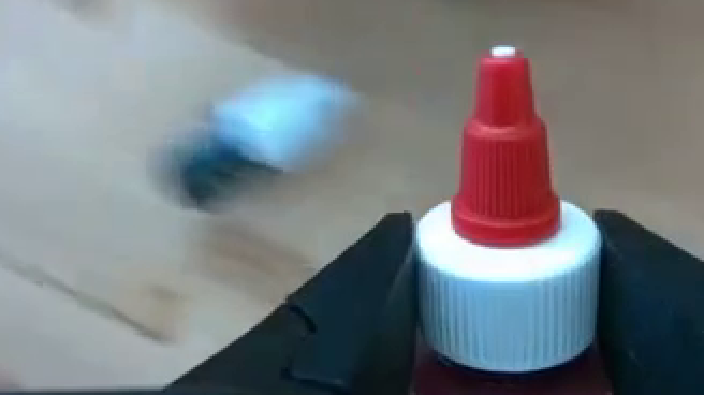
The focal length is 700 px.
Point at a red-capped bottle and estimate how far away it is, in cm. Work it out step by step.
Position in the image: (505, 232)
Opposite edges: (419, 284), (597, 284)
Apparent span = 597 - 419 = 178 px
Real span ≈ 2.3 cm
Distance = focal length · real span / apparent span = 700 · 2.3 / 178 = 9.0 cm
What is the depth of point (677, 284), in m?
0.081
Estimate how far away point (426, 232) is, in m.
0.096
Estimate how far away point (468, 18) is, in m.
0.161
